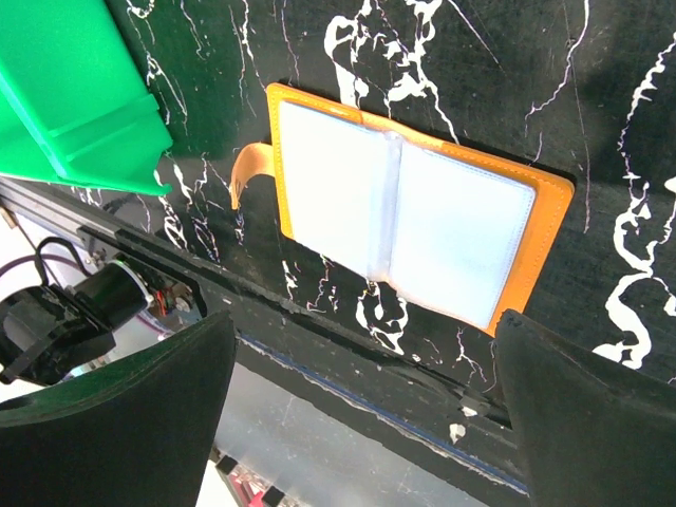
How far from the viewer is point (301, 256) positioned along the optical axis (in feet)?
1.056

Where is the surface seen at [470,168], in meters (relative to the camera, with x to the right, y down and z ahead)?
(0.057, -0.036, 0.194)

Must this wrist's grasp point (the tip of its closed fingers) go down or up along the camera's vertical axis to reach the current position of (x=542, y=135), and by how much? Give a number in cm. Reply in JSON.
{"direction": "up", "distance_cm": 6.7}

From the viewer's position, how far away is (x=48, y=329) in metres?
0.424

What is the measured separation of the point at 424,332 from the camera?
29.2 cm

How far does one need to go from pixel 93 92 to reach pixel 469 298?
0.810 ft

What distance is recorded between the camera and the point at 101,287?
0.477 meters

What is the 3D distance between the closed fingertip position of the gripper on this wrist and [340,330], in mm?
215

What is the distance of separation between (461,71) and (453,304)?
122 millimetres

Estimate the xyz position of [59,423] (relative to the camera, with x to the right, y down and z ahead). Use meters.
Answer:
(-0.039, 0.024, 0.067)

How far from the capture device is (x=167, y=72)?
29.0 centimetres

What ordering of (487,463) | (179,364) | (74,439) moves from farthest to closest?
(487,463) > (179,364) > (74,439)

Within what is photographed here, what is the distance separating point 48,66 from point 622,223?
0.297 meters

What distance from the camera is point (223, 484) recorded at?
0.887 m

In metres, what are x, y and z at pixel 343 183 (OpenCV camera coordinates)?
(0.003, -0.037, 0.242)

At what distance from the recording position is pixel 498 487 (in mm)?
350

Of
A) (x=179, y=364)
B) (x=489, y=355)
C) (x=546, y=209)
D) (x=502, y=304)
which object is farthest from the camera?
(x=489, y=355)

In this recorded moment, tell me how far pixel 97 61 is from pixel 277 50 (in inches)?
4.91

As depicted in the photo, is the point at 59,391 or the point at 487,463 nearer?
the point at 59,391

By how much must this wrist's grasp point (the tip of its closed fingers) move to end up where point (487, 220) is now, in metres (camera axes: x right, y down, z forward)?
(0.059, -0.036, 0.053)

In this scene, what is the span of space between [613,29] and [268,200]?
0.216 m

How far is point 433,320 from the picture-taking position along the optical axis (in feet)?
0.918

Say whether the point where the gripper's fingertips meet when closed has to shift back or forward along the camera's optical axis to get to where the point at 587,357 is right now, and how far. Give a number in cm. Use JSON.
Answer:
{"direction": "back", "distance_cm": 5.3}

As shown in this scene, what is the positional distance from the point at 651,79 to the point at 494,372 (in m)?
0.185

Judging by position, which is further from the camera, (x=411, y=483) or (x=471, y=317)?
(x=411, y=483)

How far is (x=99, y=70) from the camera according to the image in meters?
0.282

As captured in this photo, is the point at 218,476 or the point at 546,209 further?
the point at 218,476
